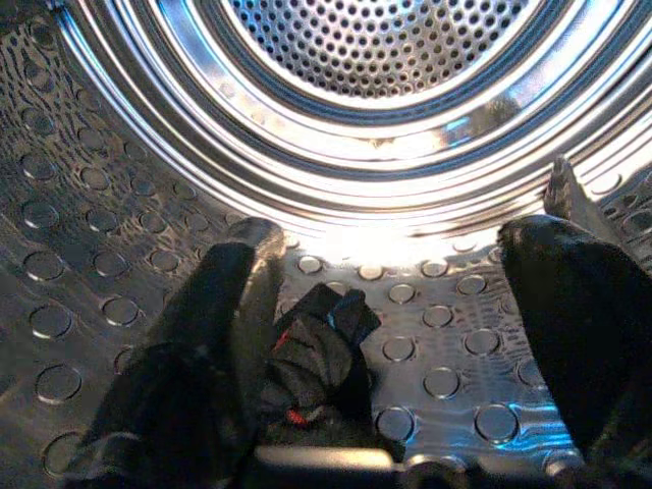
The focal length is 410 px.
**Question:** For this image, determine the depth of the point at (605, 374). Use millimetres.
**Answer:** About 64 mm.

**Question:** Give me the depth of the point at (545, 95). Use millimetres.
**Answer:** About 396 mm.

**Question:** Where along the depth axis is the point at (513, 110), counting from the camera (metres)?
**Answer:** About 0.412 m.

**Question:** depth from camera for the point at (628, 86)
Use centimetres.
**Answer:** About 35.1 cm.

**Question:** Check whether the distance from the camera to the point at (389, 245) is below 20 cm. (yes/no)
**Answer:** No.

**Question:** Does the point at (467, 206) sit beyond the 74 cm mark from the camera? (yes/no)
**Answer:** No.

